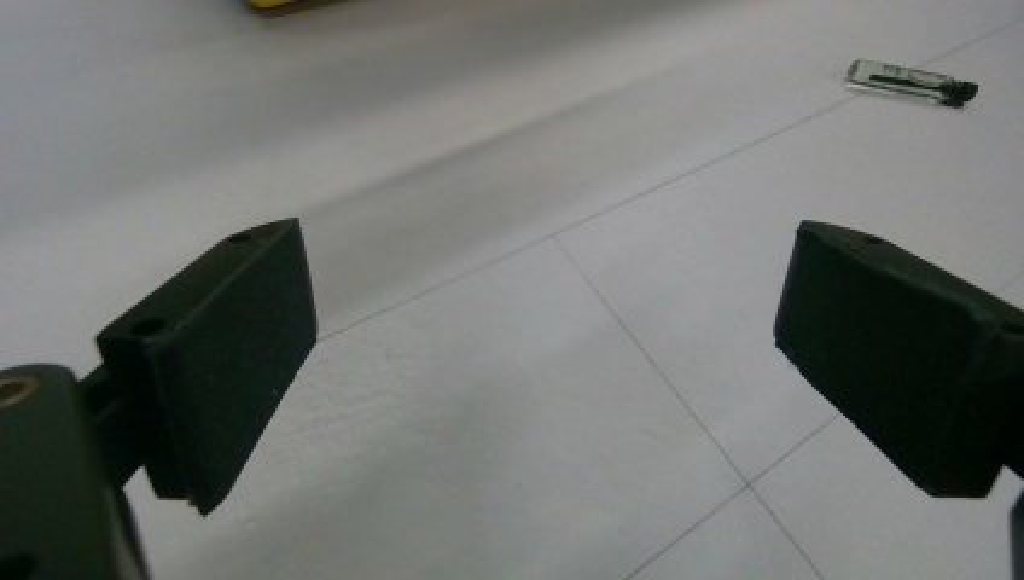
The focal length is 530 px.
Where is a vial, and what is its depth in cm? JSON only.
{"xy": [909, 80], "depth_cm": 23.1}
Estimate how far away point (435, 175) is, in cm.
18.3
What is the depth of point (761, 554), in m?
0.13
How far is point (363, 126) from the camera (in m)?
0.19
